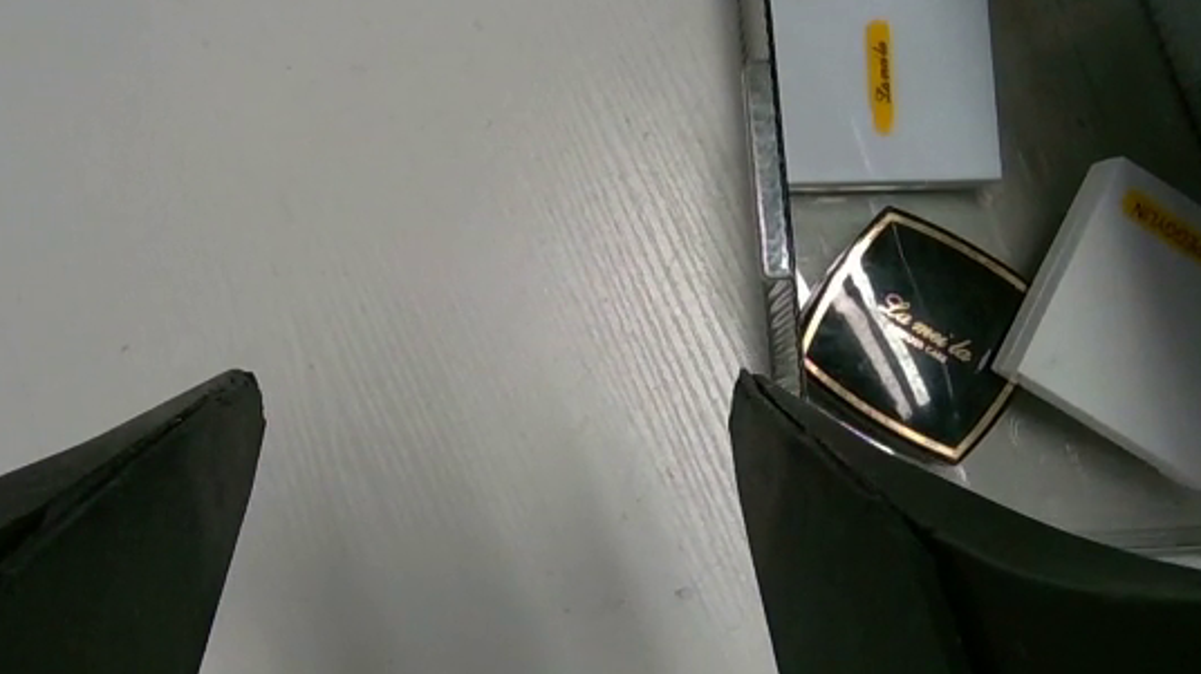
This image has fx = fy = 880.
1. How much is the width of the black square compact?
It measures about 6.6 cm.
2. Between the orange label at (x=877, y=32) and the white square at (x=942, y=139), what's the distance?
It's about 4.4 cm.
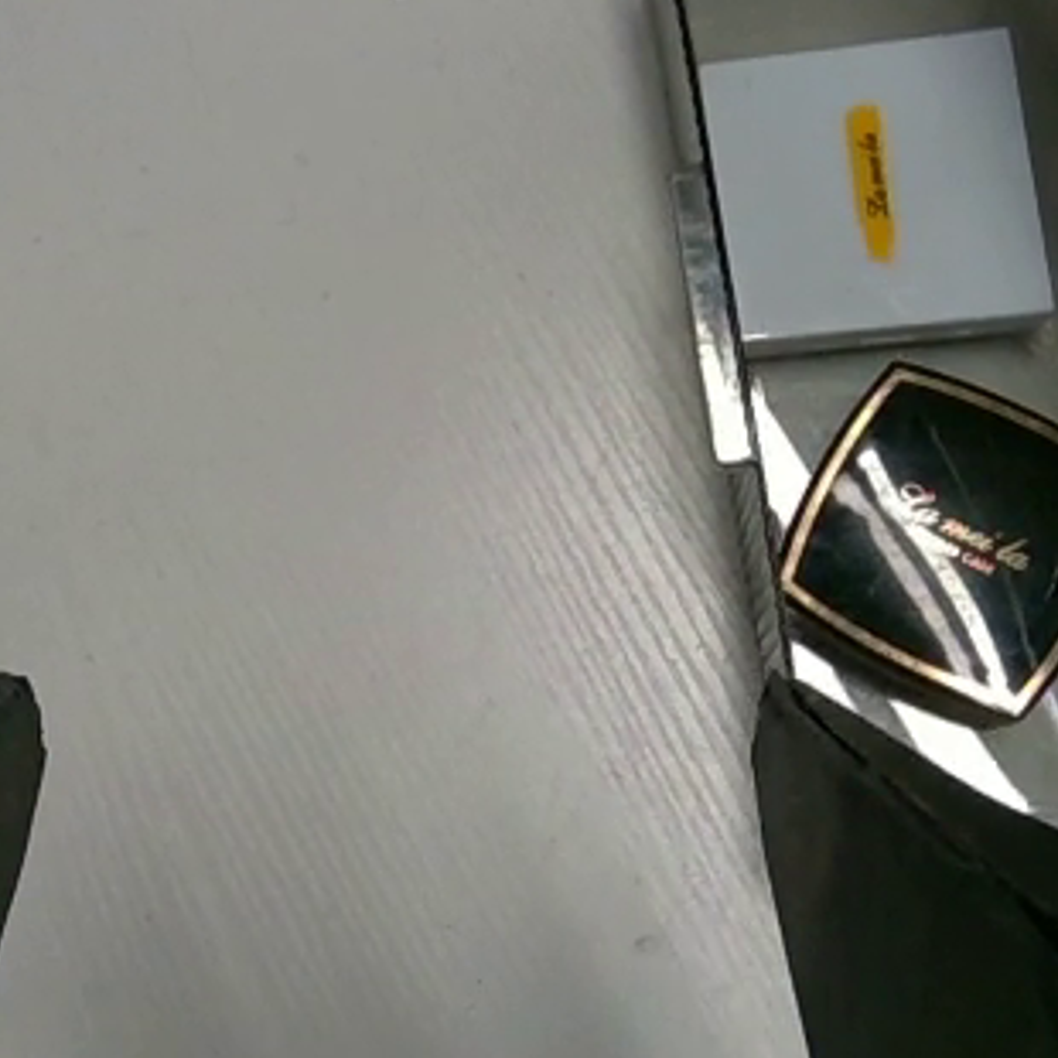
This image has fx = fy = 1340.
3. How much is the width of the white square at (x=970, y=267)?
It measures about 7.4 cm.
4. Between the orange label at (x=865, y=124) and the black square compact at (x=933, y=540), what's the distance?
It's about 10.6 cm.
